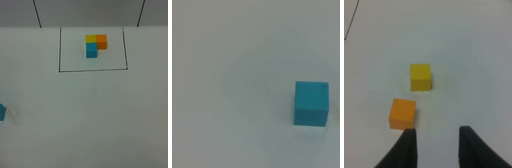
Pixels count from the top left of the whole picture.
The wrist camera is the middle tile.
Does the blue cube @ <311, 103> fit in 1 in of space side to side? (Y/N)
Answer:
N
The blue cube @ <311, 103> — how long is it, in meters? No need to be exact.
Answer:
0.07 m
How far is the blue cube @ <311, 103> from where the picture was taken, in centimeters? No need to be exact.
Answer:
36 cm
